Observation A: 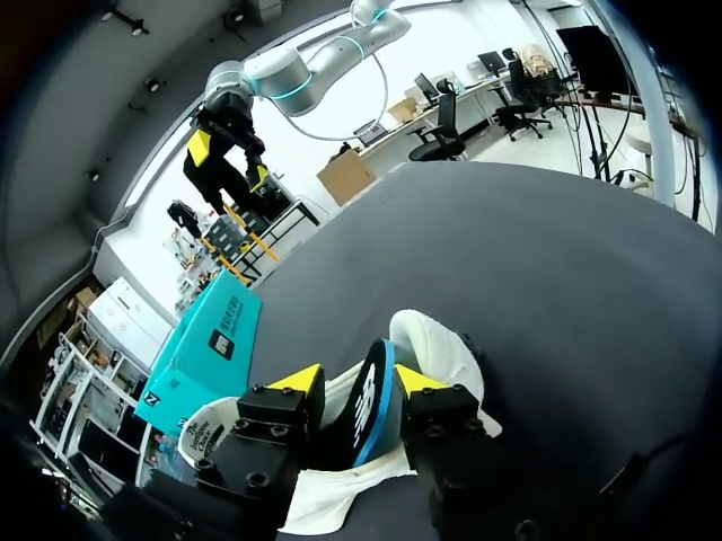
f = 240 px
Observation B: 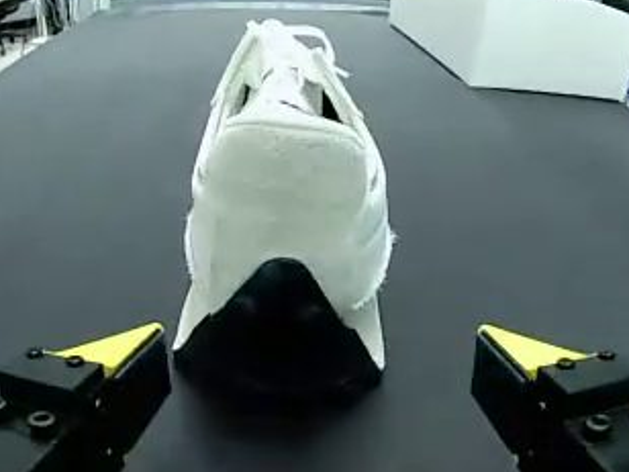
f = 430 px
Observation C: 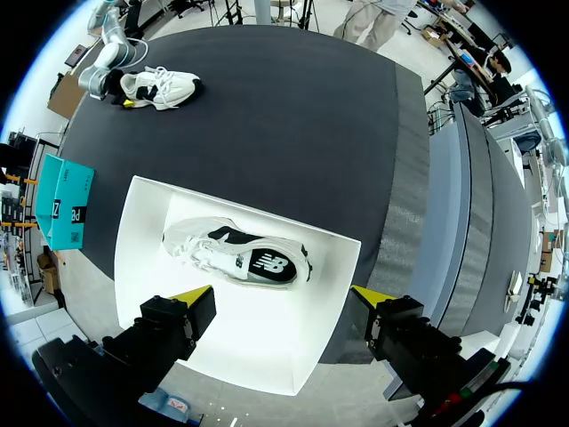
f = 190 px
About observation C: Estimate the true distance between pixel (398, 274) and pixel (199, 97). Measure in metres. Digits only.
0.682
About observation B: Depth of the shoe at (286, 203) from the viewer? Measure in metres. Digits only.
0.125
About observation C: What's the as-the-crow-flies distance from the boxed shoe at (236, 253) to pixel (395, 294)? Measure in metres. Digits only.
0.388
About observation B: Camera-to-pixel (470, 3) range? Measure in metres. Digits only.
0.458
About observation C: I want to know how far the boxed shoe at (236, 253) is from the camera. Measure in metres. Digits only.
0.285
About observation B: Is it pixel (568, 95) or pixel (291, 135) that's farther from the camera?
pixel (568, 95)
